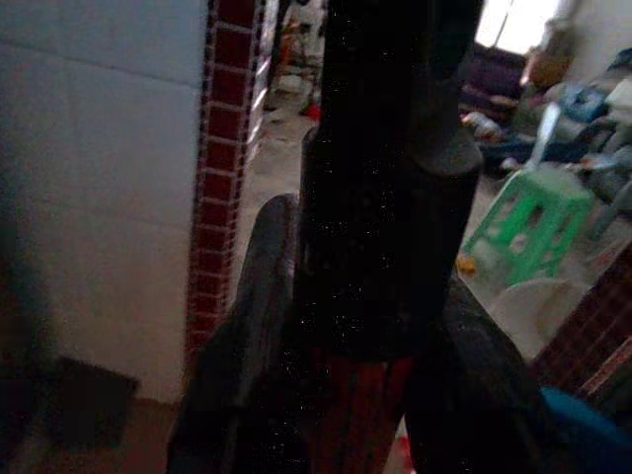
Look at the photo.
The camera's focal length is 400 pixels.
Which is farther away in this picture, the surface at (342, 402) or the surface at (101, 235)?

surface at (101, 235)

Kindly provide the distance between the surface at (166, 101) and the surface at (150, 396). In cm, please. Just the number.

68.0

Find the distance between the surface at (166, 101) and the camera. In cm, please. Just the number.

53.2

Now determine: the surface at (76, 194) or the surface at (17, 67), which is farther from the camera?

surface at (76, 194)

What's the camera depth reading for the surface at (150, 396) (cm)? Just the number.

90.3

what is distance of the surface at (125, 357) to the camera
In cm, please. Just the number.

83.4

How far apart are the surface at (125, 357) and the surface at (17, 67) in real space, point to point (cm)? Just the number.

56.8

How much distance lies between the surface at (342, 402) and the surface at (101, 235), point to point (cm)? Just the number.

69.4

